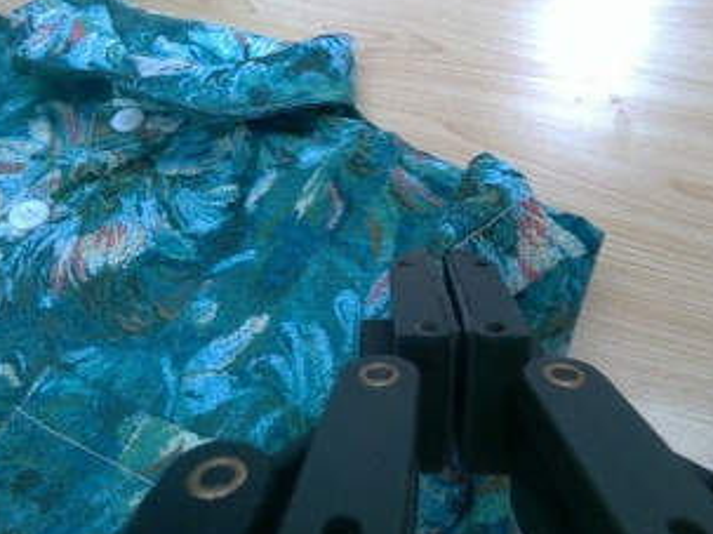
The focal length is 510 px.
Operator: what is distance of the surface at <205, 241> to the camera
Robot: 19 cm
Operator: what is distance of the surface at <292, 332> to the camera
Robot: 16 cm
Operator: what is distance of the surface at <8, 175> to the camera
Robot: 20 cm
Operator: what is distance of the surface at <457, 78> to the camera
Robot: 23 cm
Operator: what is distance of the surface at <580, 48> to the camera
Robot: 24 cm
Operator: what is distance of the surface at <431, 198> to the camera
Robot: 18 cm
